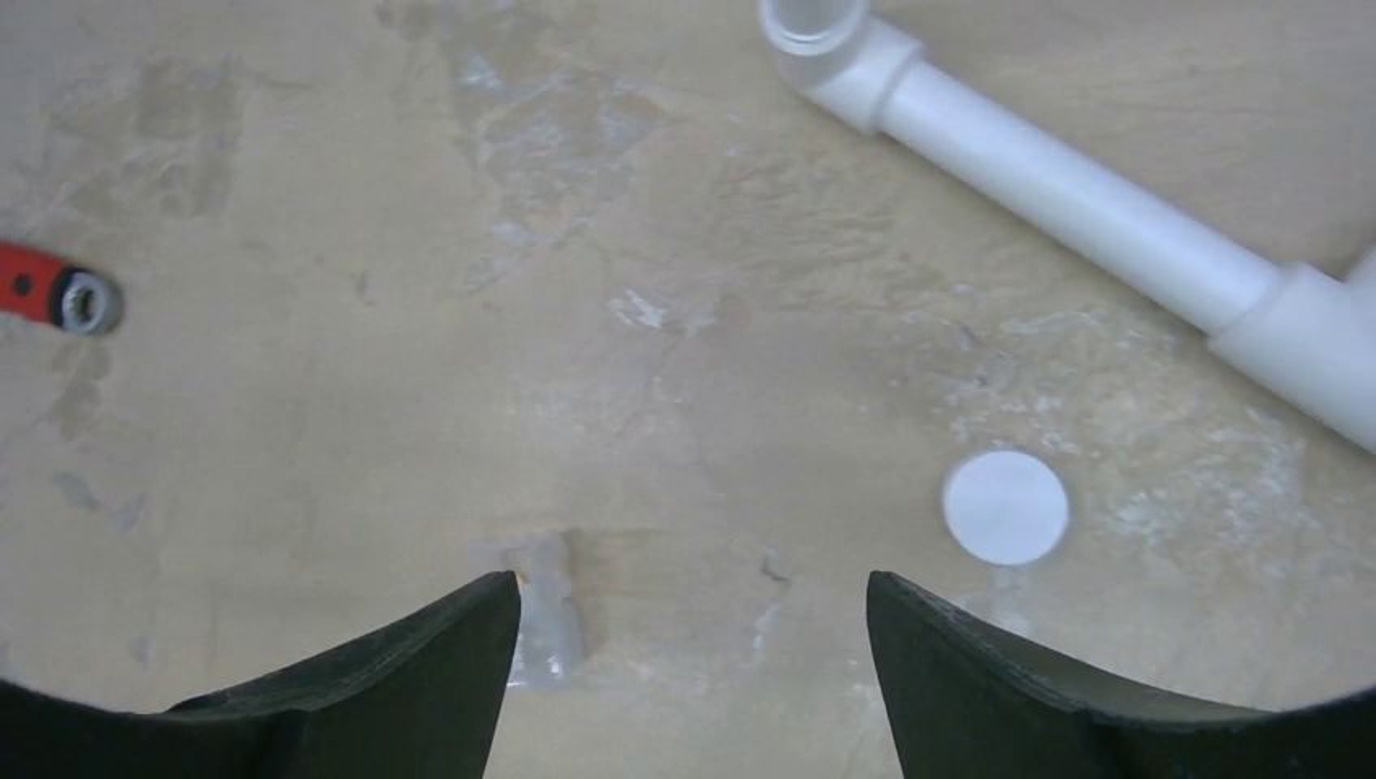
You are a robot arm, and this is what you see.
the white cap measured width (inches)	1.6
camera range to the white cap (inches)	9.3
